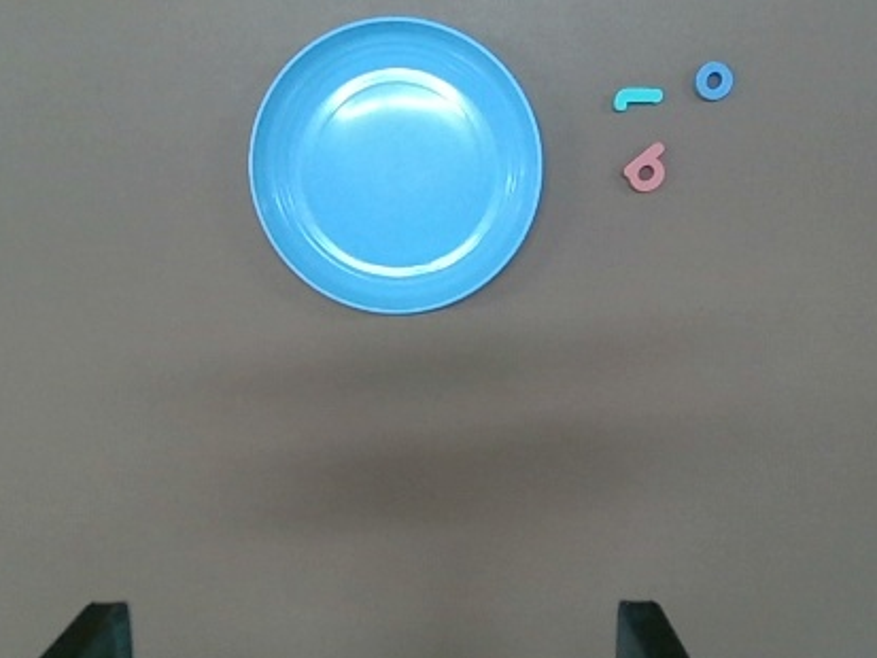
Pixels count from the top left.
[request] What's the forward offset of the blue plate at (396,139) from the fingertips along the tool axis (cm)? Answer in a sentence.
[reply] Along the gripper's pointing direction, the blue plate at (396,139) lies ahead of the fingertips by 41.8 cm.
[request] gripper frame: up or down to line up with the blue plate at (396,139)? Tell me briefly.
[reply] Move up.
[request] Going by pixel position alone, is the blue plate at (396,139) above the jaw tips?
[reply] Yes.
